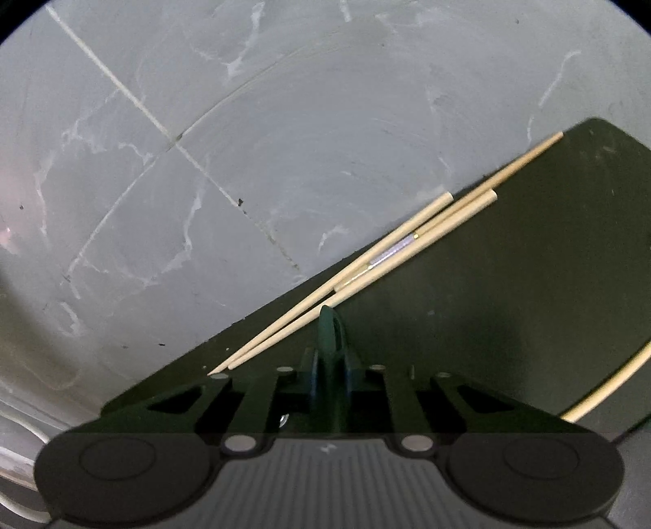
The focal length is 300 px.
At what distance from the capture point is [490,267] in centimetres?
17.1

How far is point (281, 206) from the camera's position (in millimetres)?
199

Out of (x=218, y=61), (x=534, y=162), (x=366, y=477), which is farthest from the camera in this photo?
(x=534, y=162)

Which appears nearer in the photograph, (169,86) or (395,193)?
(169,86)

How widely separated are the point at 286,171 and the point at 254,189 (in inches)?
0.94

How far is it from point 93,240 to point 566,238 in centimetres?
32.6

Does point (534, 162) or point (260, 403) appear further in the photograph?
point (534, 162)

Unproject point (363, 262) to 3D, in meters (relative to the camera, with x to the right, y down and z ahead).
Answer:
(0.020, -0.013, 0.215)

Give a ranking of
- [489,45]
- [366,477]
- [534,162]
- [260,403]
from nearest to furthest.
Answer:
[366,477] < [260,403] < [489,45] < [534,162]

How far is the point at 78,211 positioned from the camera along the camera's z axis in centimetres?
15.0

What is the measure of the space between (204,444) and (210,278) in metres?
0.188

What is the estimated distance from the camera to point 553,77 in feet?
0.541

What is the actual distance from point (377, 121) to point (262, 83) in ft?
0.252

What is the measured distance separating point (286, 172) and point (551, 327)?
0.603ft

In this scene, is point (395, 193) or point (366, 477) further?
point (395, 193)

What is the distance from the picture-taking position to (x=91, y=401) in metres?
0.321

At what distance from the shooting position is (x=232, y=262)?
0.219 m

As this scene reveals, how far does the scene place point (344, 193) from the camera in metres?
0.205

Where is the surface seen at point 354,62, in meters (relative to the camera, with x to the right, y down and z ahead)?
(0.012, -0.128, 0.144)

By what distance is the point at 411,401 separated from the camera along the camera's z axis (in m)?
0.072

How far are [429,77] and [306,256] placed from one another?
0.525ft

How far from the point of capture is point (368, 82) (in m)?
0.155

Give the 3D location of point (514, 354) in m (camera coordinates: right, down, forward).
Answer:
(0.096, 0.039, 0.140)
